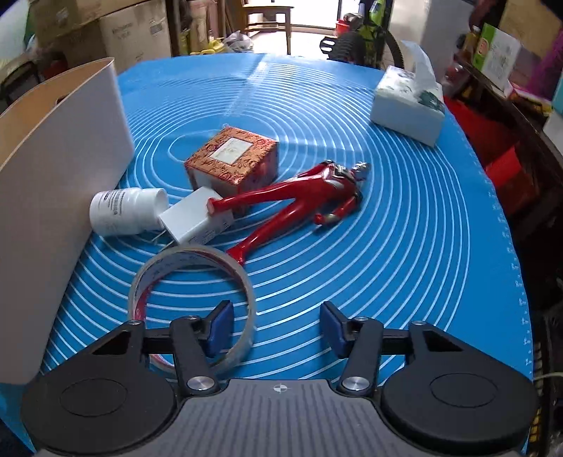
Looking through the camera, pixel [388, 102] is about 253 mm away.
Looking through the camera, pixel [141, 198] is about 169 mm away.
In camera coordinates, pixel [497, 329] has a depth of 154 mm.
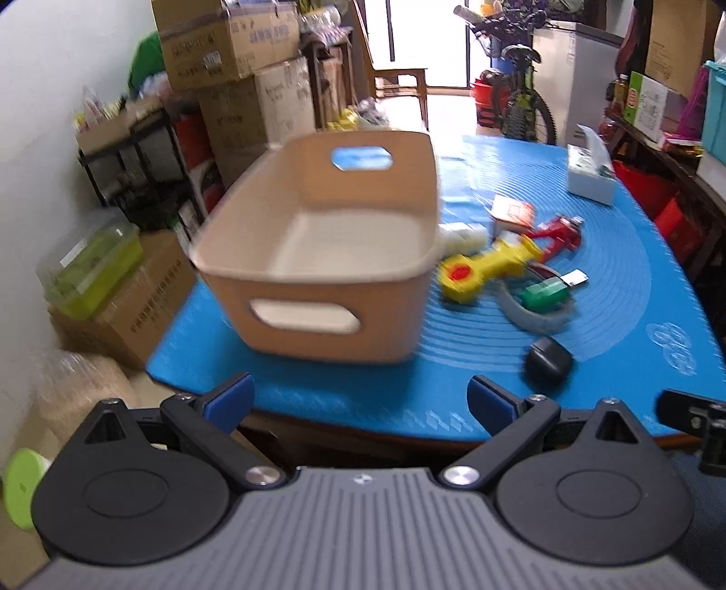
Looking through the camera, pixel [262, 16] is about 732 mm away.
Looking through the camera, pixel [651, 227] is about 414 mm away.
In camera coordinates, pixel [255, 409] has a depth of 272 mm.
